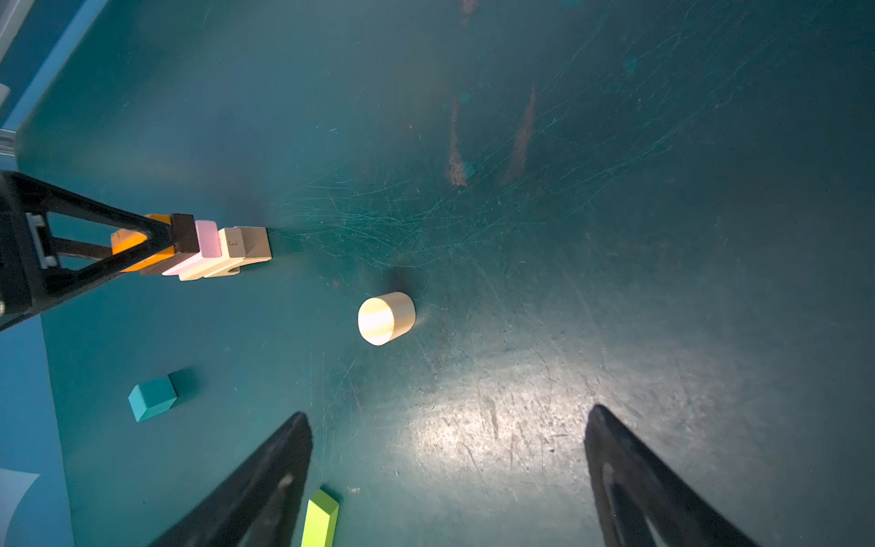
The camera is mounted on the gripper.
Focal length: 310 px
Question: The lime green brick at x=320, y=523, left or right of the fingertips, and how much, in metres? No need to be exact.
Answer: Something like 0.10m left.

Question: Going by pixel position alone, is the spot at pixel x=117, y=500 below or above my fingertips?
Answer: The spot at pixel x=117, y=500 appears below the fingertips in the image.

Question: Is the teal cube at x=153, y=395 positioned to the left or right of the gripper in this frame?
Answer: Left, no doubt.

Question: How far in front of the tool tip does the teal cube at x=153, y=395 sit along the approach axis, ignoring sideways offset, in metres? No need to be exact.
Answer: Around 0.18m to go.

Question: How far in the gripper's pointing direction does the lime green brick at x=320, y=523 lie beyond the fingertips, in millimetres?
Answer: Looks like 75mm.

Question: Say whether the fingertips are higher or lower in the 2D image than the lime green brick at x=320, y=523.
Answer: The fingertips are higher in the 2D image.

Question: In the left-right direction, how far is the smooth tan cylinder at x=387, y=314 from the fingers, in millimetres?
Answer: 33mm left, approximately.

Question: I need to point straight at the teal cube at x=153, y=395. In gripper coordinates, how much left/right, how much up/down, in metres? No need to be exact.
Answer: Shift 0.32m left and 0.21m down.

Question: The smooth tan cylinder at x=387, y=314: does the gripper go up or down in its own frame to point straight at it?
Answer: You'd move down.

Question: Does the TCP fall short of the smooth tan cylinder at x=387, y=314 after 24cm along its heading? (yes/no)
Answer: no

